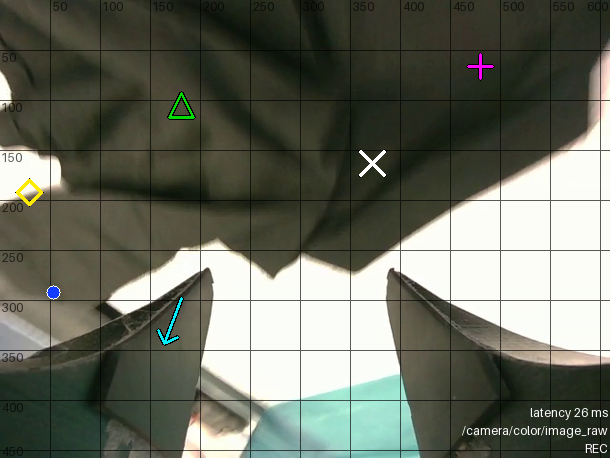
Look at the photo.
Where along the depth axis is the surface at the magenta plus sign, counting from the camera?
6.1 inches

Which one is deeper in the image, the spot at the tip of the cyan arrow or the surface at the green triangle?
The surface at the green triangle

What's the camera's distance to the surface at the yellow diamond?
11.2 inches

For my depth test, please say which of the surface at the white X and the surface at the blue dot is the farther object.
The surface at the blue dot

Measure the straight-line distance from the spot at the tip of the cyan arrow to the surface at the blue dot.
13.1 inches

